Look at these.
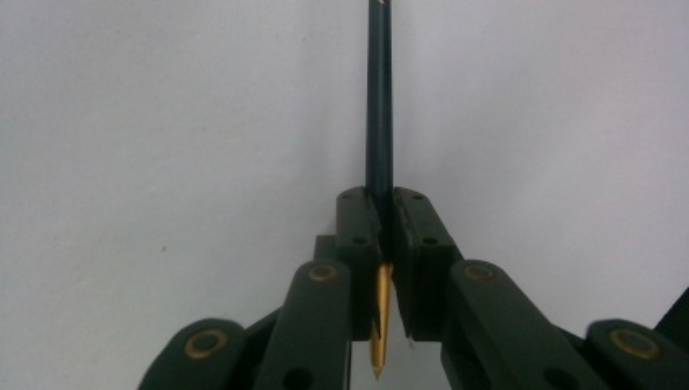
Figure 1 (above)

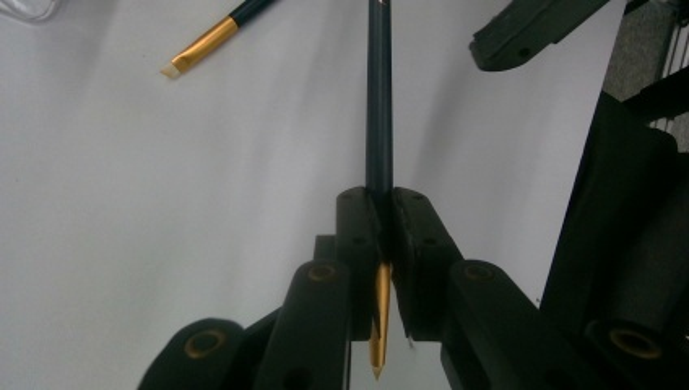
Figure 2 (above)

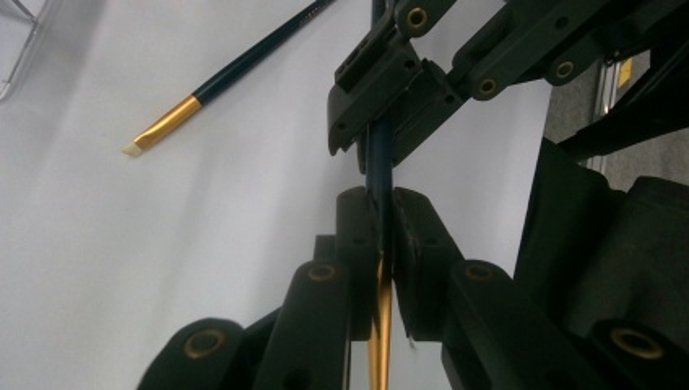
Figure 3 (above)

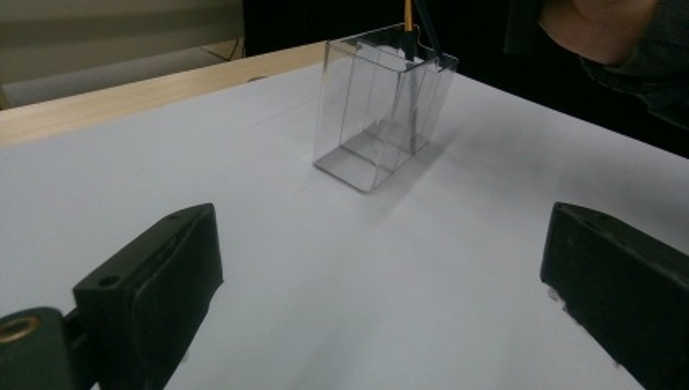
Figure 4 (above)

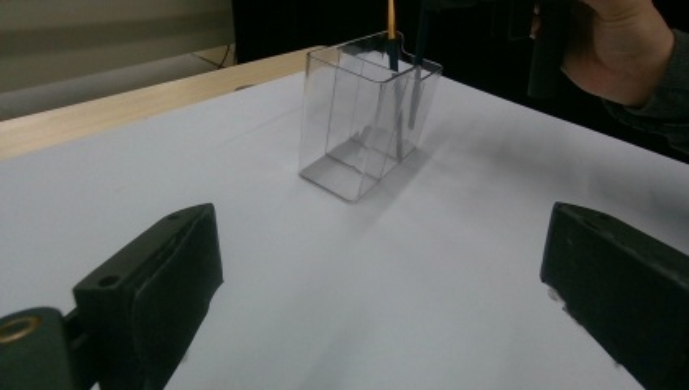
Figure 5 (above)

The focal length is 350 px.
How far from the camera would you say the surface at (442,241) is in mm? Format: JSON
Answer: {"result_mm": 263}
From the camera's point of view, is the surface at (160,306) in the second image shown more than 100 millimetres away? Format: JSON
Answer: {"result": true}
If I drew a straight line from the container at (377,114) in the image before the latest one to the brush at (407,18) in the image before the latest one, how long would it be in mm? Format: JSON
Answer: {"result_mm": 130}
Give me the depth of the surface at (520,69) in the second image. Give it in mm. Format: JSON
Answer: {"result_mm": 209}
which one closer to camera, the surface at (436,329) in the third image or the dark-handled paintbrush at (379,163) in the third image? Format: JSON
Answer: {"result": "surface at (436,329) in the third image"}
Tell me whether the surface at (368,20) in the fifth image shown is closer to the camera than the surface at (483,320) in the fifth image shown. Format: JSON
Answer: {"result": false}
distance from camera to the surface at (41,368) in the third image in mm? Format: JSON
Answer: {"result_mm": 149}
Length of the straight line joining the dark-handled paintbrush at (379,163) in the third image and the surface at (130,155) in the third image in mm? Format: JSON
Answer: {"result_mm": 131}
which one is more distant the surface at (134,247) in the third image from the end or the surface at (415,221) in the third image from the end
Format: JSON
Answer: {"result": "surface at (134,247) in the third image from the end"}
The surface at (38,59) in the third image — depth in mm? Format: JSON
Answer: {"result_mm": 160}
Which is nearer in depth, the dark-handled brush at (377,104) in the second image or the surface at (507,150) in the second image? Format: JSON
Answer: {"result": "dark-handled brush at (377,104) in the second image"}
